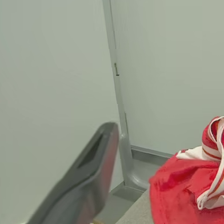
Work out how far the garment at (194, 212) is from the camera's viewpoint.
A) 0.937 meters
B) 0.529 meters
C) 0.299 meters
C) 0.299 meters
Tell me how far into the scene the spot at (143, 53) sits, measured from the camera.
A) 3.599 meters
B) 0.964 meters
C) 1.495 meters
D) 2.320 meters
B) 0.964 meters
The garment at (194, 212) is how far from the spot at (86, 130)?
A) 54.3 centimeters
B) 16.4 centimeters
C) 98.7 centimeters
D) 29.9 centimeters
A) 54.3 centimeters
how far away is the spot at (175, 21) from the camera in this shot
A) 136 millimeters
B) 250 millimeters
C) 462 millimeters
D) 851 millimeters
D) 851 millimeters
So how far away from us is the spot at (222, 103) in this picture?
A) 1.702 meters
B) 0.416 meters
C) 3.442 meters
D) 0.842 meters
D) 0.842 meters
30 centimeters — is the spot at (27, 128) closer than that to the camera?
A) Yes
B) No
B) No
